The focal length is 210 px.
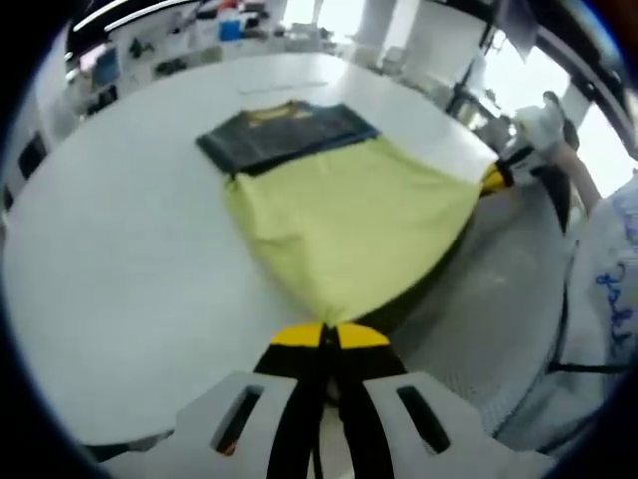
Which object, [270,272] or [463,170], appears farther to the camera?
[463,170]

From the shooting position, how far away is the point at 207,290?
0.620ft

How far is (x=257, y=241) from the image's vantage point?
223 mm

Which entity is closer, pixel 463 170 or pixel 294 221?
pixel 294 221

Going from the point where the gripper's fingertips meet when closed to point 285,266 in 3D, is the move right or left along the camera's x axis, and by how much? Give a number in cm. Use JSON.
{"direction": "left", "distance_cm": 4.0}

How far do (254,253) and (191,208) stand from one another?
11.5 cm

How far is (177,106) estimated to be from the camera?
1.281ft

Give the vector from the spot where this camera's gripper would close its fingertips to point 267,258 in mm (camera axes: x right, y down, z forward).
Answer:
(-61, -25, 94)

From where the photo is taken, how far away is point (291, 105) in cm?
42.3

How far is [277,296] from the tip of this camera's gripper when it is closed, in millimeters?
90

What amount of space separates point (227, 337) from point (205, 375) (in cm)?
4.8

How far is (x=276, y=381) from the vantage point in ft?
0.197

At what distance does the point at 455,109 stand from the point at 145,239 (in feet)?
4.251

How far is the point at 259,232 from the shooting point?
224mm

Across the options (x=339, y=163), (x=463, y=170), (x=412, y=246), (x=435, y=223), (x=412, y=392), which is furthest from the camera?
(x=463, y=170)

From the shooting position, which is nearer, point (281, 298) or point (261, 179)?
point (281, 298)

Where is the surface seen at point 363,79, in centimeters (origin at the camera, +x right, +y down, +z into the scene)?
(15.0, -64.3, 70.3)

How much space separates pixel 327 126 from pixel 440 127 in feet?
1.403

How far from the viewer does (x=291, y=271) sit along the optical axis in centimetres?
20.7

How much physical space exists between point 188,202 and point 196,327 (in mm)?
166

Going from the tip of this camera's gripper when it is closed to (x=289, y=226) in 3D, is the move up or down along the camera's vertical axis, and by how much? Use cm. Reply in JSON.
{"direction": "up", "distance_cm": 6.0}

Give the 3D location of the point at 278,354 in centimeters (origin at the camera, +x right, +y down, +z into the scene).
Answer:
(-2.1, 5.1, 7.8)

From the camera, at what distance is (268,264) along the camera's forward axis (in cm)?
21.6

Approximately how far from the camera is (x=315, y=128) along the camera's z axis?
1.239 feet

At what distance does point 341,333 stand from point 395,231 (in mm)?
170

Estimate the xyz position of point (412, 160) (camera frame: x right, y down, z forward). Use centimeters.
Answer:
(15.6, -13.7, 35.3)

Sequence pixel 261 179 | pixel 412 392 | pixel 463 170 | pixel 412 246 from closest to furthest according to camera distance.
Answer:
pixel 412 392
pixel 412 246
pixel 261 179
pixel 463 170
